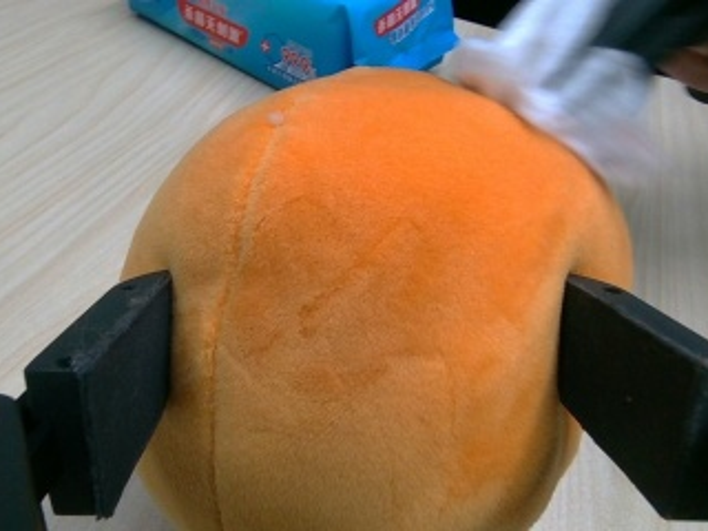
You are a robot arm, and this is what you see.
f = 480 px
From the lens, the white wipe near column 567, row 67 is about 4.3 in away.
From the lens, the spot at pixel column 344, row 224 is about 3.0 in away.
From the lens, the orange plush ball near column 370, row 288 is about 2.9 in away.
